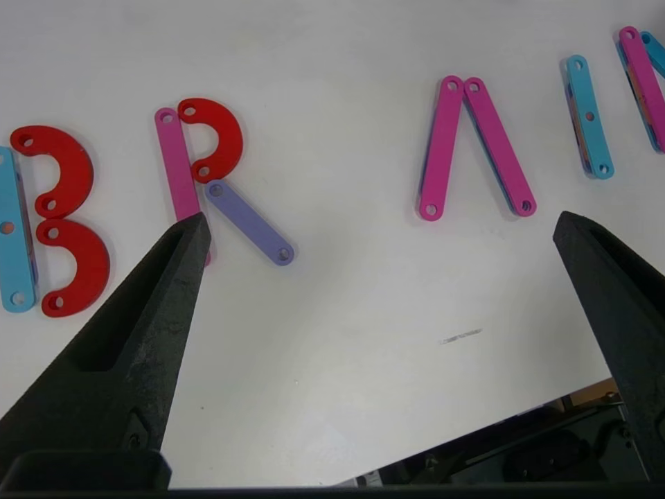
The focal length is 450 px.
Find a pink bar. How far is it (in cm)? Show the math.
Location: (499, 150)
Endpoints: (468, 78), (528, 215)
Size in pixels = sqrt((528 - 468)^2 + (215 - 78)^2) = 150 px
True size: about 13.2 cm
Depth = focal length * true size / size in pixels = 450 * 13.2 / 150 = 39.6 cm
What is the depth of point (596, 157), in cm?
39.9
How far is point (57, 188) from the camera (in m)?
0.33
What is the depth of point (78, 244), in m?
0.32
